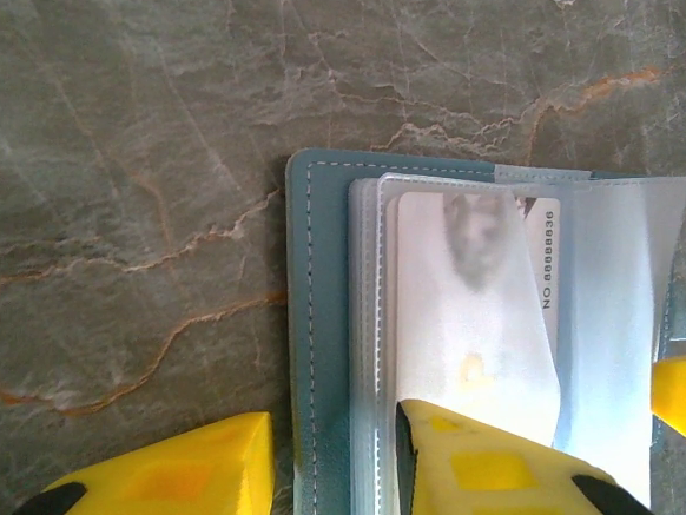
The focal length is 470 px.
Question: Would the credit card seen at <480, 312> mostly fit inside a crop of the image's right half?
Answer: yes

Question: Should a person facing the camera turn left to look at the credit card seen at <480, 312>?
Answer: yes

